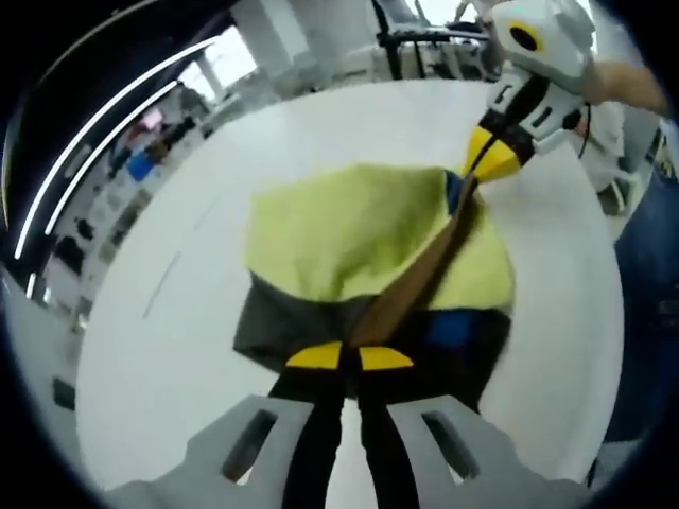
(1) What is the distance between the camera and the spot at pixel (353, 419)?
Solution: 0.119m.
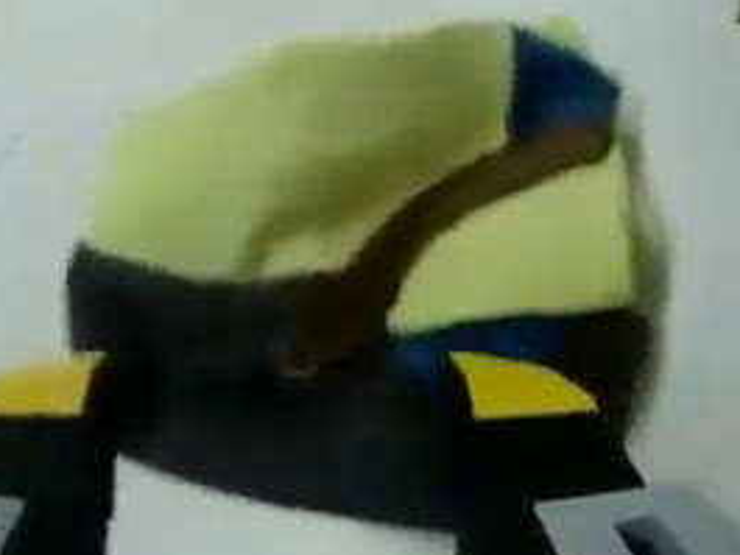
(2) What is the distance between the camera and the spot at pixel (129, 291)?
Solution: 0.208m.
